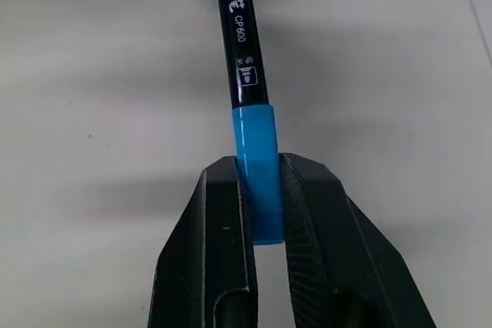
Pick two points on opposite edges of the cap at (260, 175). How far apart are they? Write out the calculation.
True span ≈ 3.2 cm
Edges: (252, 106), (268, 244)
Span in the image = √((268 − 252)² + (244 − 106)²) = 139 px
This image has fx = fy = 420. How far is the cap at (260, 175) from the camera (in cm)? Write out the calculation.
Depth = focal length × true span / span in the image = 420 × 3.2 / 139 = 9.7 cm
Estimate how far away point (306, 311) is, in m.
0.071
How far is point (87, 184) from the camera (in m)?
0.147
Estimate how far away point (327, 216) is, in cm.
7.0
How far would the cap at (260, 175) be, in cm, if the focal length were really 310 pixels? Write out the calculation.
Depth = focal length × true span / span in the image = 310 × 3.2 / 139 = 7.1 cm
